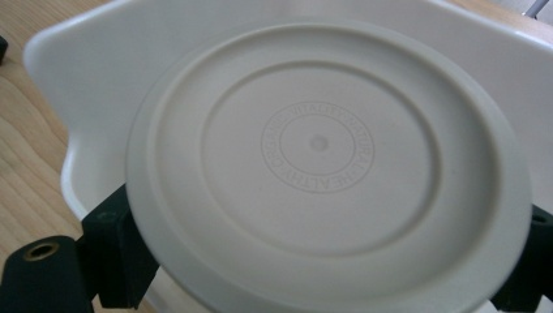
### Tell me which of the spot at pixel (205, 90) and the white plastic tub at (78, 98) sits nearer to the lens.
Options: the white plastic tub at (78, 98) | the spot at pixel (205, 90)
the spot at pixel (205, 90)

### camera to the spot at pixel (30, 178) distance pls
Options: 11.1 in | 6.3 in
6.3 in

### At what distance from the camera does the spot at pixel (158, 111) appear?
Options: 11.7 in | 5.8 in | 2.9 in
2.9 in

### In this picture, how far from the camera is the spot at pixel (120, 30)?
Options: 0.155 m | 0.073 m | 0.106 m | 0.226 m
0.106 m

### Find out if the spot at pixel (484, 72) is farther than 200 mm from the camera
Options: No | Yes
No

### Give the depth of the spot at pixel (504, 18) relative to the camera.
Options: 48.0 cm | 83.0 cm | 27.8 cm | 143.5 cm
27.8 cm

